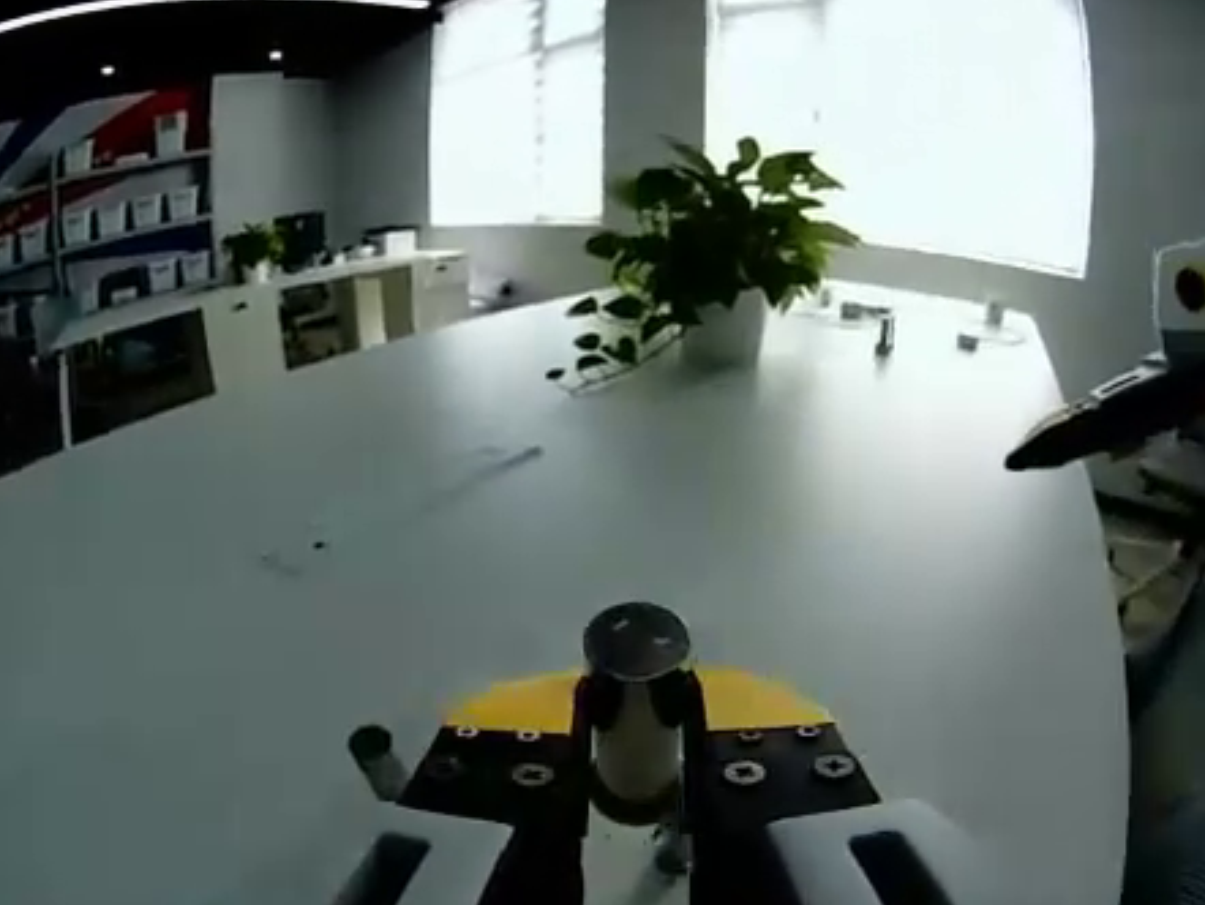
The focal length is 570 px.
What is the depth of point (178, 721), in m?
0.231
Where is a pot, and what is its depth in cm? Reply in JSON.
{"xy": [726, 339], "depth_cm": 87.4}
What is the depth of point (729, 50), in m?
2.315
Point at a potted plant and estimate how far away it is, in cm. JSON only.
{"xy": [731, 243], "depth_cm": 81.2}
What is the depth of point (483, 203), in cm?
377.5
